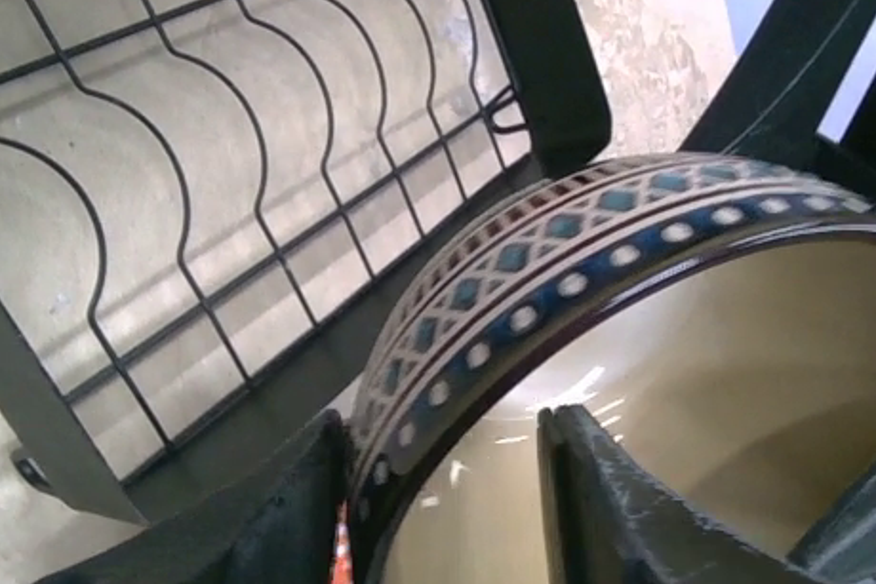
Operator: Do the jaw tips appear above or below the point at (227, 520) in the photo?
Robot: In the photo, the jaw tips are above the point at (227, 520).
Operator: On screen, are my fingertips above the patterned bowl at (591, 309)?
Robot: No.
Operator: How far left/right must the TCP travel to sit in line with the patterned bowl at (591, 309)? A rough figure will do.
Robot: Approximately 19 mm to the right.
